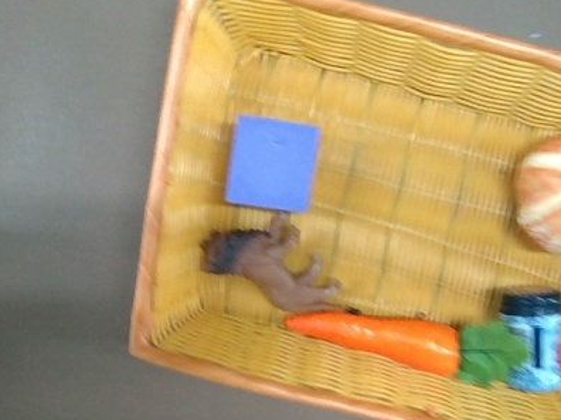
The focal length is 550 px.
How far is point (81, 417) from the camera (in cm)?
47.7
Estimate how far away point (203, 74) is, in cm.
39.3
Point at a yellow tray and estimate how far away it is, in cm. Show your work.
Location: (425, 416)
Opposite edges: (366, 415), (462, 29)
Apparent size = sqrt((462 - 366)^2 + (415 - 29)^2) = 398 px
True size ≈ 28.3 cm
Depth = focal length * true size / apparent size = 550 * 28.3 / 398 = 39.1 cm
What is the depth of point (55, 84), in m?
0.439
